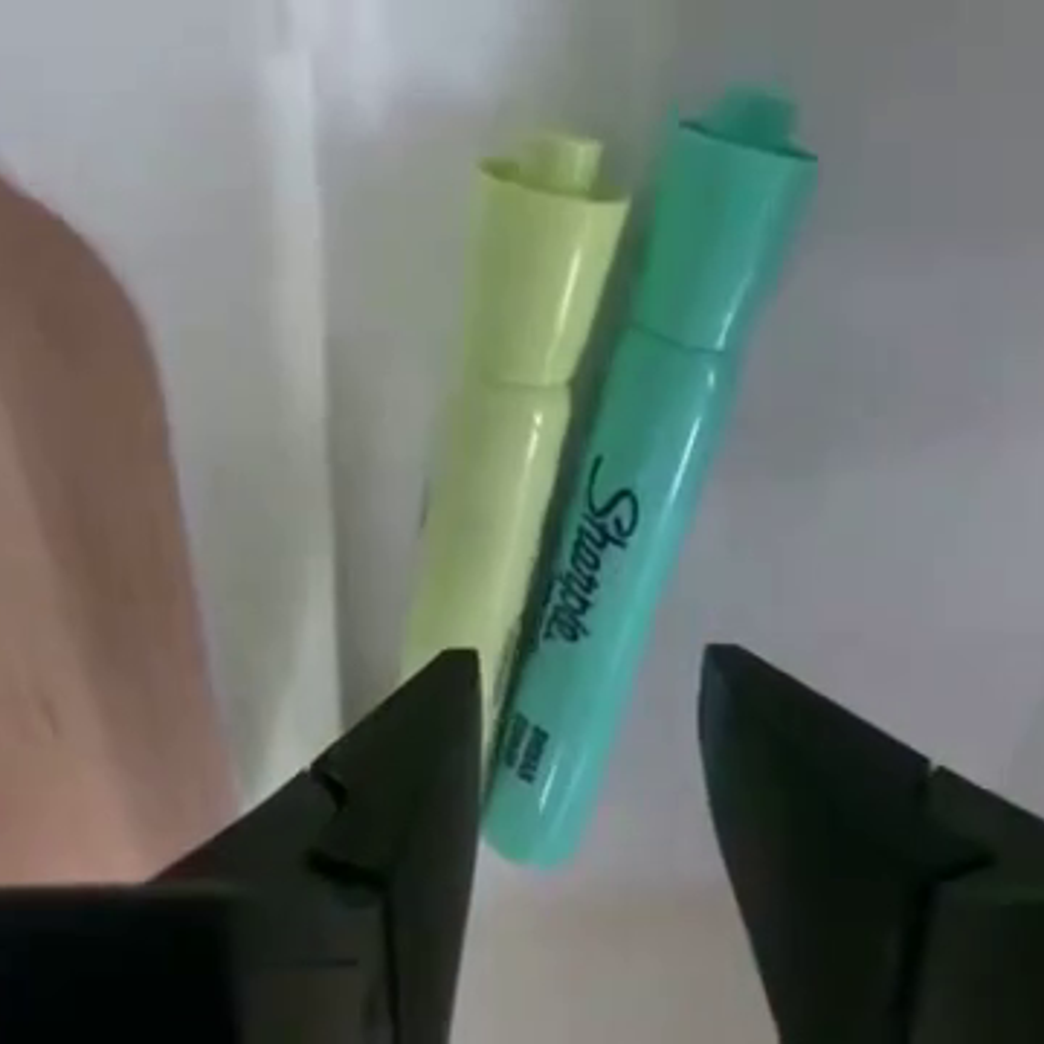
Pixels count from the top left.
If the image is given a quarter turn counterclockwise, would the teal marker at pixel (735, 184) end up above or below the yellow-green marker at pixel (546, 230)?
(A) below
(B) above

(B) above

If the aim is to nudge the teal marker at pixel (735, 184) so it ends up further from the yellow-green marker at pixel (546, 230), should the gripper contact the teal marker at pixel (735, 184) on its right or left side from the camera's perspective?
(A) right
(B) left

(B) left

